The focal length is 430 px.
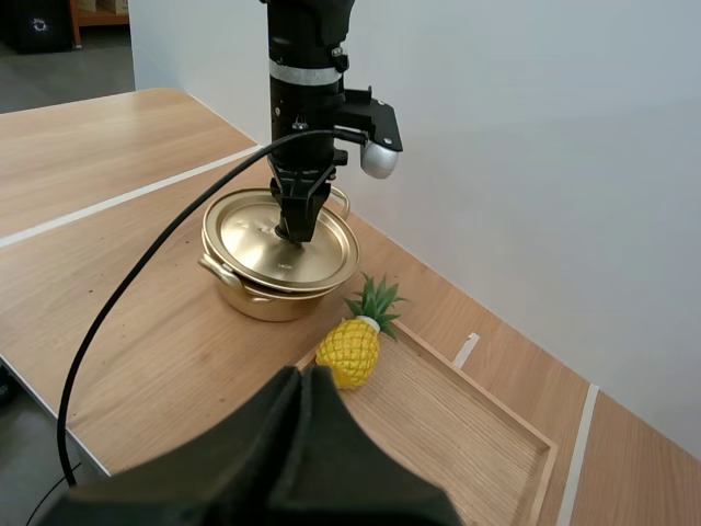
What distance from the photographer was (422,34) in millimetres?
478

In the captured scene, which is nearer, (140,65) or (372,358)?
(372,358)

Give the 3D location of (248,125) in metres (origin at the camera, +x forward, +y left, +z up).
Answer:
(0.698, 0.173, 0.234)

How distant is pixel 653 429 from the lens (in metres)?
0.54

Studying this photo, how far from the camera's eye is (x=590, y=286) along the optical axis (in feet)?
1.64

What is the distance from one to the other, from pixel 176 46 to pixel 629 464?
88.4 centimetres

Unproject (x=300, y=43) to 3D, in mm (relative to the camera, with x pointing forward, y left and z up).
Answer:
(306, 38, 163)

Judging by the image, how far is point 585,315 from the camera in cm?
52.1

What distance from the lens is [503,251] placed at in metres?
0.54

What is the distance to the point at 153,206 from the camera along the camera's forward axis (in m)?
0.54

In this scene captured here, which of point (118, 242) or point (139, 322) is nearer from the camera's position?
point (139, 322)

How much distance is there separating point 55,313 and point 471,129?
1.572 ft

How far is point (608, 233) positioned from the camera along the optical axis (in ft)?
1.52

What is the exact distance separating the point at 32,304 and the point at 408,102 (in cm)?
46.1

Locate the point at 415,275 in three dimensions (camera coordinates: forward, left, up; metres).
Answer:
(0.602, -0.088, -0.012)

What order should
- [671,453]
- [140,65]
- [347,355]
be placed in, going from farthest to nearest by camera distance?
[140,65]
[671,453]
[347,355]

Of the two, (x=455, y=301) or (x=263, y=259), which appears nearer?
(x=263, y=259)

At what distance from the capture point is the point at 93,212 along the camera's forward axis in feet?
1.63

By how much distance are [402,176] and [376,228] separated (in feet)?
0.32

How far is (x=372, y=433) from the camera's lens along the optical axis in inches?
16.03

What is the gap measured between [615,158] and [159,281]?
0.50 m

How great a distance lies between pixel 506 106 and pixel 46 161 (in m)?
0.56

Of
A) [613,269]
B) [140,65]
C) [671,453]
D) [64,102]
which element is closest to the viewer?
[613,269]
